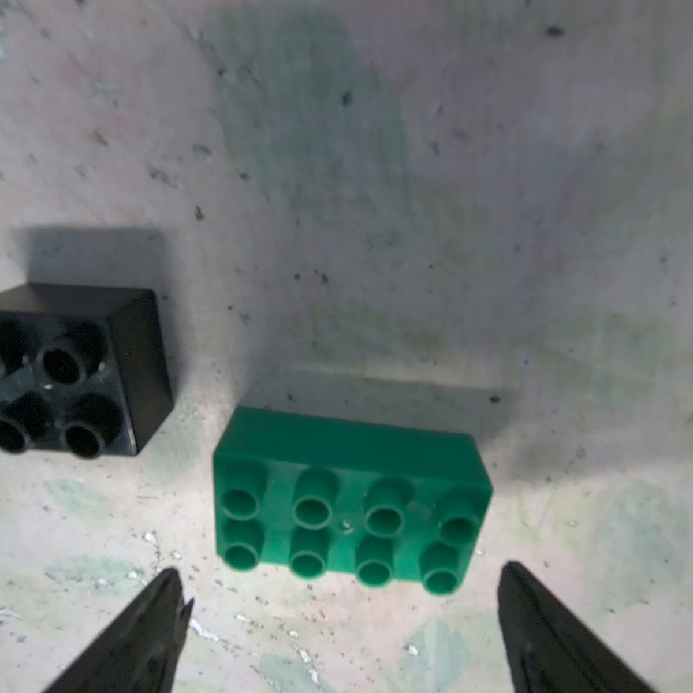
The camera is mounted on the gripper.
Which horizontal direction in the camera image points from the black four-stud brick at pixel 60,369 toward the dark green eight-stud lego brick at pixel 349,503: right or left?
right
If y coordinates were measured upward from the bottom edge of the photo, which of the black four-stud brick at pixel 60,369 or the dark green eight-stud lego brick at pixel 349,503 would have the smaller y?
the dark green eight-stud lego brick
